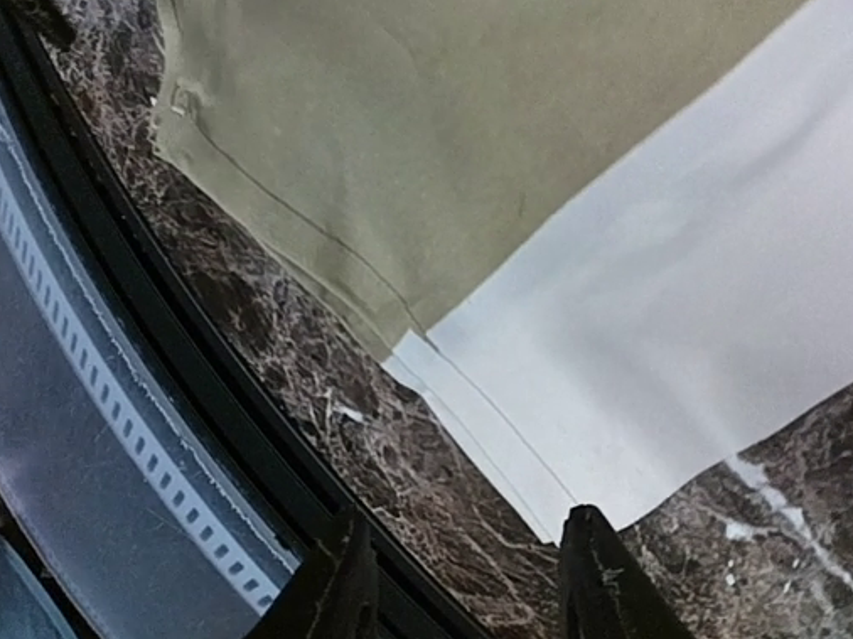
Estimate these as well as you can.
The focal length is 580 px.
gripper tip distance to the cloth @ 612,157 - 0.09 m
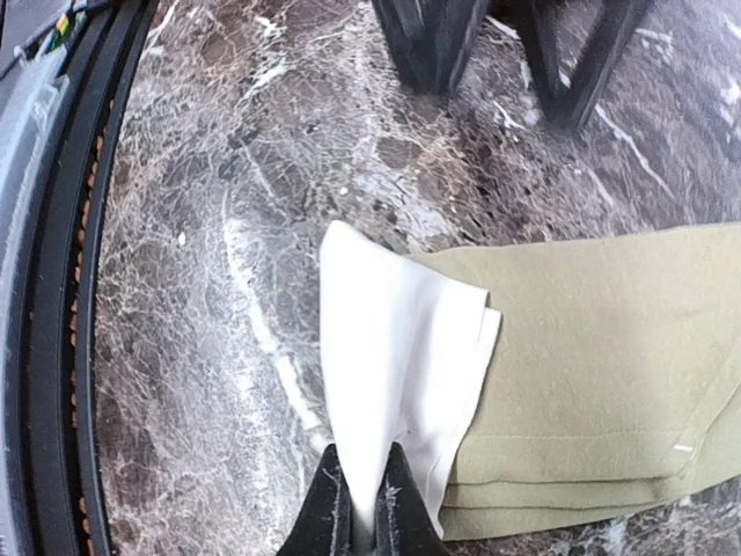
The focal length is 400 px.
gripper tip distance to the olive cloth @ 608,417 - 0.08 m
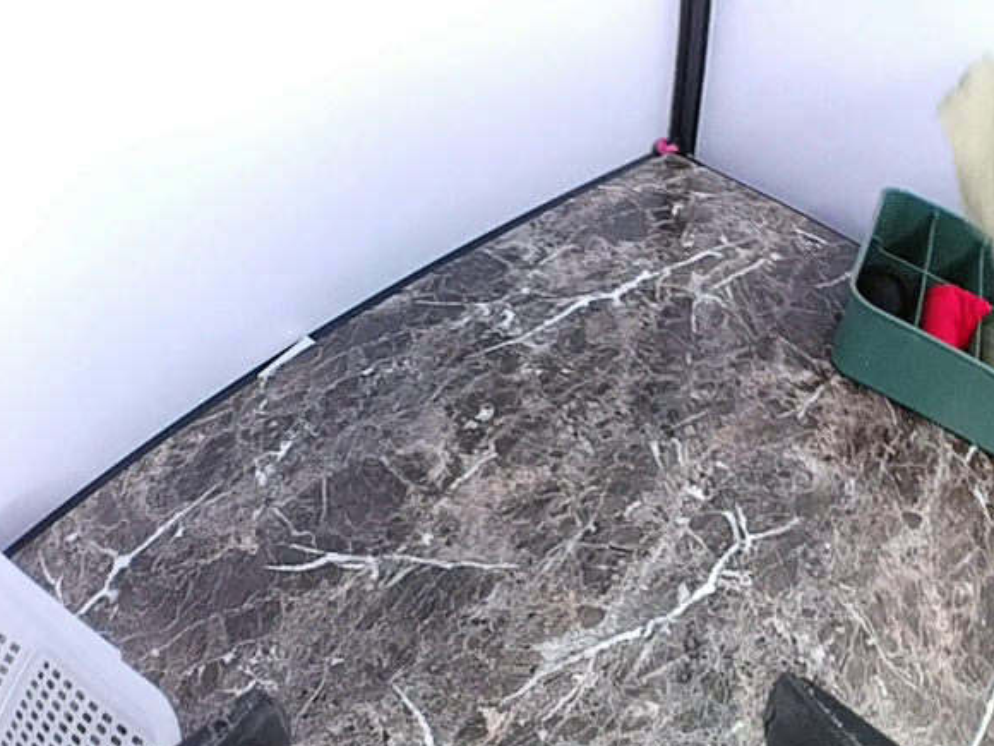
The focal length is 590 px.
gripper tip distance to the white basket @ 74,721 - 0.39 m
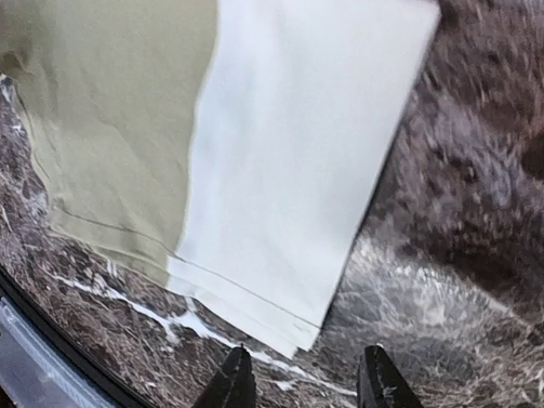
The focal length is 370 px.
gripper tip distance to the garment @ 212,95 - 0.11 m
